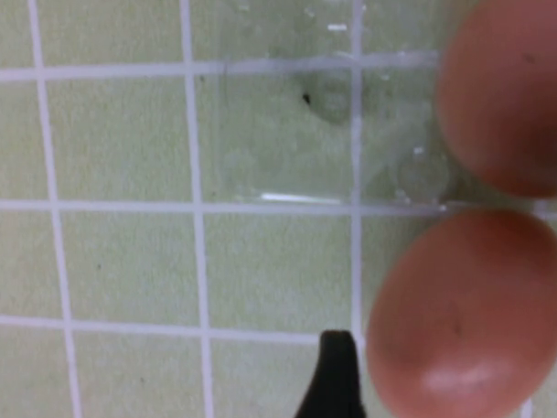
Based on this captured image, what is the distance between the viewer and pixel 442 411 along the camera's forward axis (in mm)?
122

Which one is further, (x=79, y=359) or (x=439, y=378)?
(x=79, y=359)

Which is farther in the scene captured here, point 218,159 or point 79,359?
point 79,359

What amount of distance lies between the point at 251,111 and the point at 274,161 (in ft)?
0.05

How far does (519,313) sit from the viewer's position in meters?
0.12

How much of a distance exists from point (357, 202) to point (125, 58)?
0.08 m

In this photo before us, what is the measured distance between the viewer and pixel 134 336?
0.19 meters

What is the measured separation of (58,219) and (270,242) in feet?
0.23

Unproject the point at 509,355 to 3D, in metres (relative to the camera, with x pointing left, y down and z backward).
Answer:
(-0.048, 0.031, -0.116)

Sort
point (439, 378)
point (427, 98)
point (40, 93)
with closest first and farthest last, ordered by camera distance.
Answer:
point (439, 378) < point (427, 98) < point (40, 93)

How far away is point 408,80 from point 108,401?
0.480 feet

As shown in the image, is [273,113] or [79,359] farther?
[79,359]

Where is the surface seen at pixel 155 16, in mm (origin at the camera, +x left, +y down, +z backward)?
(35, -55, -163)

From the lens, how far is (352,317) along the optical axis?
0.17m

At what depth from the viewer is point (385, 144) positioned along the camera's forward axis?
0.16m

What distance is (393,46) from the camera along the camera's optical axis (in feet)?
0.49

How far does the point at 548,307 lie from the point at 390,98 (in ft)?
0.22

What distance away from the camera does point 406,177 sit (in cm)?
15.8

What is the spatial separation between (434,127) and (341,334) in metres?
0.07

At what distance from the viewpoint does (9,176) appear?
185 millimetres

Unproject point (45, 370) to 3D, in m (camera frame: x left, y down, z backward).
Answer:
(0.083, 0.058, -0.198)

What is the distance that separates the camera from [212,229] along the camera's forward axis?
0.17 meters

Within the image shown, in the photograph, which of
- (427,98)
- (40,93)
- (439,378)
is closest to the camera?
(439,378)
